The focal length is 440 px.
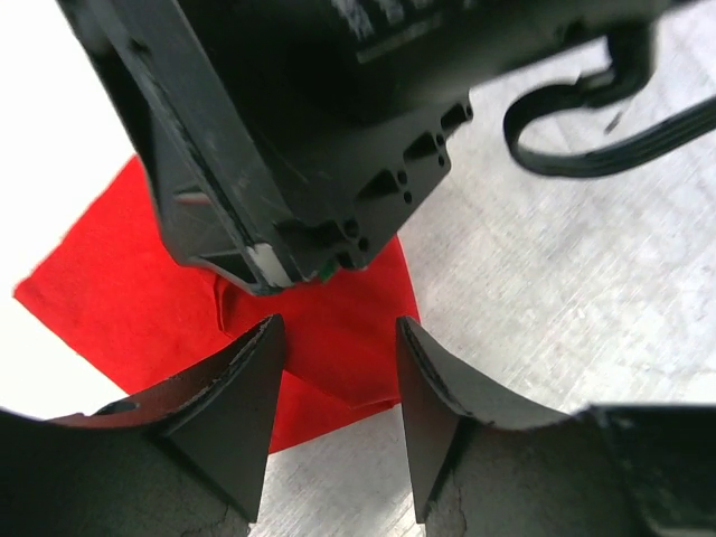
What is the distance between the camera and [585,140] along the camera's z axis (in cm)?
21.1

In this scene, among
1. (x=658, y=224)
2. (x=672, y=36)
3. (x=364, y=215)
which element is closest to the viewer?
(x=364, y=215)

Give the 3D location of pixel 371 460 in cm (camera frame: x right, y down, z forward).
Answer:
(0.7, 7.6, 17.8)

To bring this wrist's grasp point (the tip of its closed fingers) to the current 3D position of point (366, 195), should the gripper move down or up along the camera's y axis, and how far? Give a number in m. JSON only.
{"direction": "up", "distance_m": 0.033}

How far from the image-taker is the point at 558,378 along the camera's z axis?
0.612 feet

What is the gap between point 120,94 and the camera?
0.330 feet

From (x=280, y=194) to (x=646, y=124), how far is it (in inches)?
8.68

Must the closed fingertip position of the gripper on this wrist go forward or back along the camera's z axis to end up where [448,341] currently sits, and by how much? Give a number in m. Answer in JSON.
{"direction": "forward", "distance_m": 0.040}

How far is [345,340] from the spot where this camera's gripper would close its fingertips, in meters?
0.006

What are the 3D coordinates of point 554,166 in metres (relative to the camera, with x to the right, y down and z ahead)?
(0.041, -0.022, 0.090)

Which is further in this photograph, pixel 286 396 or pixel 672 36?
pixel 672 36

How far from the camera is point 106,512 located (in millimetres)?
51

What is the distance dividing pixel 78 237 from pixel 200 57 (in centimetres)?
17.2

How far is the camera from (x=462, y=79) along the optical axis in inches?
2.58

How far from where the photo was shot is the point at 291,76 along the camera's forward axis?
0.221 ft

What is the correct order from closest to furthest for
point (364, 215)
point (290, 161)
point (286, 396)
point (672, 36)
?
point (290, 161) < point (364, 215) < point (286, 396) < point (672, 36)

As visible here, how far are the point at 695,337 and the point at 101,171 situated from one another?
27.9 centimetres

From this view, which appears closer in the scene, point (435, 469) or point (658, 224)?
point (435, 469)

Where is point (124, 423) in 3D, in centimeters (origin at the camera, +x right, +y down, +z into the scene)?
(-3.2, 2.1, 6.1)

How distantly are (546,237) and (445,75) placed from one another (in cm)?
15.5

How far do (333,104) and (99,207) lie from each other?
0.558 feet

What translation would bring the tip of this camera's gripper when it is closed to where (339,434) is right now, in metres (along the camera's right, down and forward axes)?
(-0.002, 0.049, 0.031)

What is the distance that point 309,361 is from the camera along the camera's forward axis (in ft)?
0.483

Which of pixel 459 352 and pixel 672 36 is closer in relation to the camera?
pixel 459 352

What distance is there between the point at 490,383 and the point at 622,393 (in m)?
0.133

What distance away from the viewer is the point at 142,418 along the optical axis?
6.5cm

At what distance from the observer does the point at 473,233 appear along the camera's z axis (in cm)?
20.0
